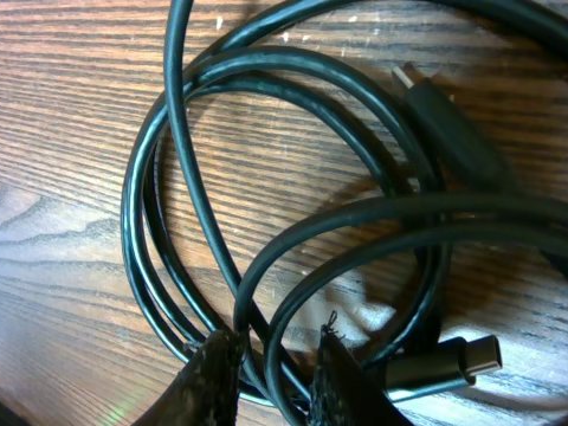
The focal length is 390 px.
Report the depth value at the spot at (272, 321). I need it in mm. about 101 millimeters
how far away is the spot at (107, 266) from the camera in this shot
I need it in mm. about 166 millimeters
Identify whichever of the spot at (198, 79) and the spot at (63, 181) lies farther from the camera. the spot at (63, 181)
Depth to the spot at (328, 199), please. I need it in mm. about 104 millimeters
Could you estimate how far the spot at (149, 45) is from the camera in mm? about 115 millimeters
distance from camera to the spot at (297, 70) in mm? about 91 millimeters
How much distance lies between the spot at (149, 45) and the spot at (107, 266), point to point in mm? about 97 millimeters
